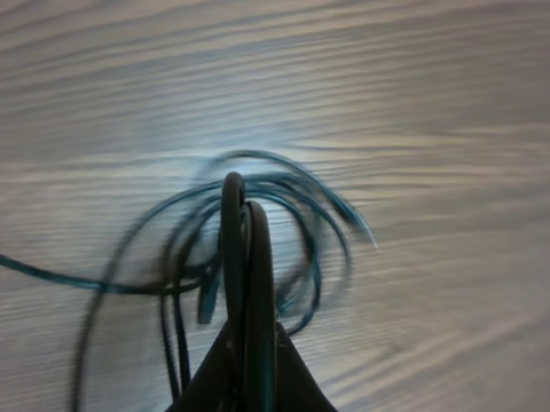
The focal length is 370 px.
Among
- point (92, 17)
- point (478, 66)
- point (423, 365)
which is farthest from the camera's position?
point (478, 66)

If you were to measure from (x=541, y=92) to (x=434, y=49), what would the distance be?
116 millimetres

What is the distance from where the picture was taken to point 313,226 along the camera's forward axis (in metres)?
0.279

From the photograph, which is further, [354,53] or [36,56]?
[354,53]

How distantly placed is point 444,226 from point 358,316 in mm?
105

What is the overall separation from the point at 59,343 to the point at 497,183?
0.359m

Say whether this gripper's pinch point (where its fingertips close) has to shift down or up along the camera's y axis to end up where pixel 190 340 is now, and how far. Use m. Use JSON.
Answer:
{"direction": "down", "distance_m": 0.057}

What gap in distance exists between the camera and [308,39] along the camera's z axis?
0.297 metres

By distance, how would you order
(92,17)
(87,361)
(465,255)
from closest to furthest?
(87,361), (92,17), (465,255)

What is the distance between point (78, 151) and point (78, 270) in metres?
0.079

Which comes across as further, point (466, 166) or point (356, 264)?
point (466, 166)

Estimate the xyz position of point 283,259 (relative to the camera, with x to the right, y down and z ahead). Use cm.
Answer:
(0.6, 3.9, 27.1)

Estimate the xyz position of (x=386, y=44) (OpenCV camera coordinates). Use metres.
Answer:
(0.094, -0.136, 0.315)

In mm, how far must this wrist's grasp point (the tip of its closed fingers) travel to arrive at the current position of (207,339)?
170

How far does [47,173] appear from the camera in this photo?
237 millimetres

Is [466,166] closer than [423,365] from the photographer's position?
No

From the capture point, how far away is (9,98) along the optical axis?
236 millimetres

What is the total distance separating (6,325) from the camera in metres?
0.221

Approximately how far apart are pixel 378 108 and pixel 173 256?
19.9 centimetres

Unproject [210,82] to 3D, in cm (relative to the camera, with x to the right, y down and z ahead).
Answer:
(-4.8, -9.1, 27.2)

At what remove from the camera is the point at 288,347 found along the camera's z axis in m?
0.076

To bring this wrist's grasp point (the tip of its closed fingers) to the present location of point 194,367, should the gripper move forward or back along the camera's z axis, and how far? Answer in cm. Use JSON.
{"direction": "forward", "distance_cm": 15.1}

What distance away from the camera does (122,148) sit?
25.1cm

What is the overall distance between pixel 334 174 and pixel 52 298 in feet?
0.697

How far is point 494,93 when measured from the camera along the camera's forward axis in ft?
1.110

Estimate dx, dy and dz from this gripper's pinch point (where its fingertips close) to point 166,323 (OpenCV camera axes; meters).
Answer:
(-0.068, 0.044, 0.150)

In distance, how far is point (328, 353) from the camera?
27.1cm
